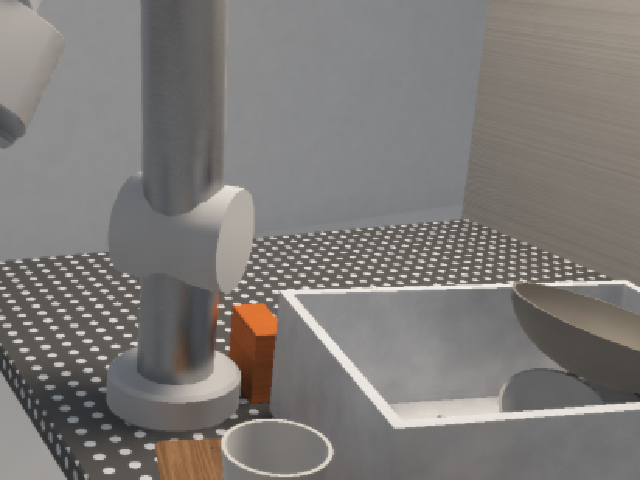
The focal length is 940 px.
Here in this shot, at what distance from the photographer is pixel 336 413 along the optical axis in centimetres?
74.7

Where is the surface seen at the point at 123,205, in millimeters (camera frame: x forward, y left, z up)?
(827, 174, 30)

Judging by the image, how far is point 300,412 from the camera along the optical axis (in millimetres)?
827

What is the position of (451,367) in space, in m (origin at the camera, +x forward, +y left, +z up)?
(0.956, -0.129, -0.125)

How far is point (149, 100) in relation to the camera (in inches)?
30.77

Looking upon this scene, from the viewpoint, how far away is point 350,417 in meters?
0.720

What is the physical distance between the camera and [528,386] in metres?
0.854

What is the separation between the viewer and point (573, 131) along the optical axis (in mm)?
1448

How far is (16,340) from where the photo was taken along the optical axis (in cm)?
100.3

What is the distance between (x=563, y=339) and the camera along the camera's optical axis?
772 millimetres

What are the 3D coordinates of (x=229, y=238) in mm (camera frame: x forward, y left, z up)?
(828, 80, 1)

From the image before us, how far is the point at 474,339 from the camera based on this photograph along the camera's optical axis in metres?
0.955
